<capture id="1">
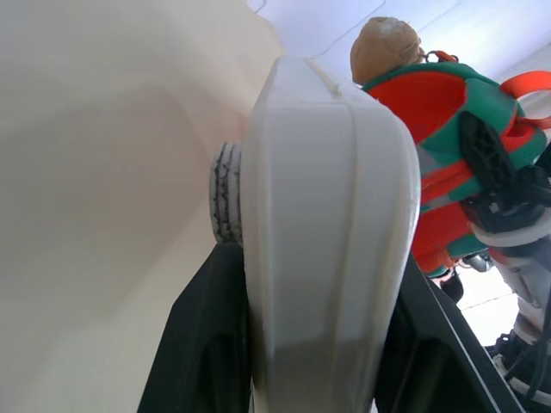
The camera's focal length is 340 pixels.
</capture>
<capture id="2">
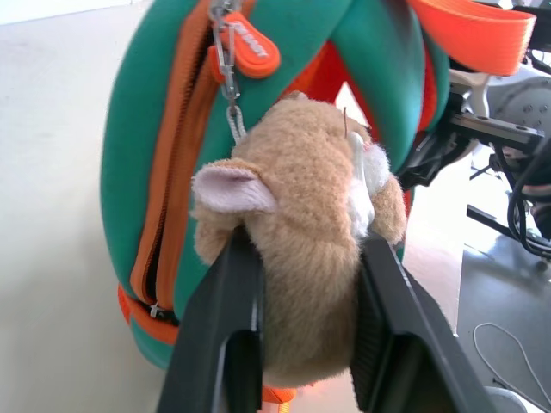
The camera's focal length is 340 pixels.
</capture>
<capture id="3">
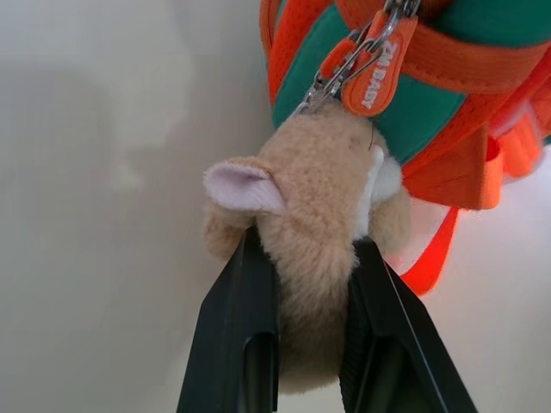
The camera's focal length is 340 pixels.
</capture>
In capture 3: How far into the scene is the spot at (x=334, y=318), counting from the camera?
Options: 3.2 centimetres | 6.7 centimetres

6.7 centimetres

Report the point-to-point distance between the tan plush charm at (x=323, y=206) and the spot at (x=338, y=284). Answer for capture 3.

1.6 centimetres.

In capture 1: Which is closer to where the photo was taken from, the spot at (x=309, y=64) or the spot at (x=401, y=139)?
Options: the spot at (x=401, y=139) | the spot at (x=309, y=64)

the spot at (x=401, y=139)

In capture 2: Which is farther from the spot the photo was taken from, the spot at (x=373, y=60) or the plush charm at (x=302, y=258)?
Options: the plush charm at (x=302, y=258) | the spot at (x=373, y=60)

the spot at (x=373, y=60)

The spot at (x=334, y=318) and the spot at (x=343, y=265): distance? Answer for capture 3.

1.1 centimetres.

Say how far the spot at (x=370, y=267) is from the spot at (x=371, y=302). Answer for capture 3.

0.9 centimetres.

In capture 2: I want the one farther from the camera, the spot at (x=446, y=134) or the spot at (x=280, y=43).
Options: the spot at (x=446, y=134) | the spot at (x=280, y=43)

the spot at (x=446, y=134)

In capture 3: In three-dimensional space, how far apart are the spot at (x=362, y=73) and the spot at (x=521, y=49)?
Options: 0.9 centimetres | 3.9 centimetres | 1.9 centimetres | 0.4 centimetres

3.9 centimetres

